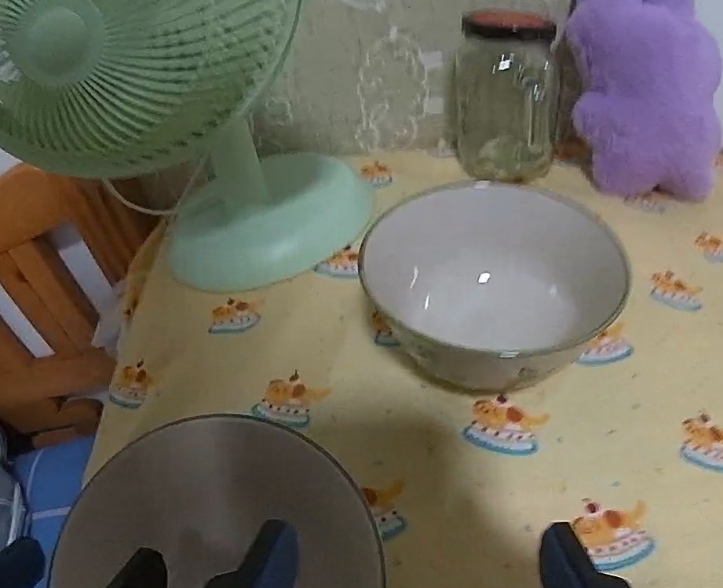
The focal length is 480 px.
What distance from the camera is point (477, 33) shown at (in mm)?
314

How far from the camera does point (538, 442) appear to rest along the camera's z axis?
8.47 inches

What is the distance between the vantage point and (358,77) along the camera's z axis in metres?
0.414

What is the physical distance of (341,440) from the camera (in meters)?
0.233

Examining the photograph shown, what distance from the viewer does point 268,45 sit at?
0.212 m

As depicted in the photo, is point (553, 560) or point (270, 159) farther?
point (270, 159)

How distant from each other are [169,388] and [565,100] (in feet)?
1.340

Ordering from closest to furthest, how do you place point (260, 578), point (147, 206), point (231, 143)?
point (260, 578) < point (231, 143) < point (147, 206)

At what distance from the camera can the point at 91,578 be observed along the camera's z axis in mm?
135

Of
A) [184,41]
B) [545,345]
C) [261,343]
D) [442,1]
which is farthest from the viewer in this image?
[442,1]

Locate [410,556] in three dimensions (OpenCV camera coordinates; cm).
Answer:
(2.0, 11.2, 18.5)

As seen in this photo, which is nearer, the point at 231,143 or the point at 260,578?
the point at 260,578

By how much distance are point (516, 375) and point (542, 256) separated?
0.088m

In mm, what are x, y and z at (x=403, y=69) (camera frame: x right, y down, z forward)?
(32, -208, 410)

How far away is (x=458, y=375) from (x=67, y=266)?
518 mm

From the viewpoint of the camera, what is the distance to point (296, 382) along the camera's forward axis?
0.264 metres

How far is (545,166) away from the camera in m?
0.383

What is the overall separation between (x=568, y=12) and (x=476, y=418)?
372 millimetres

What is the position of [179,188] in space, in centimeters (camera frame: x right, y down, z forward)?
(-18.9, -11.8, 47.6)

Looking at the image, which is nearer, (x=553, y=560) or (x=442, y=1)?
(x=553, y=560)

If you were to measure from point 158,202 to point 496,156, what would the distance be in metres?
0.340

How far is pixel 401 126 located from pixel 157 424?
33.9 centimetres

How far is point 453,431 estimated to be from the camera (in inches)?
8.96
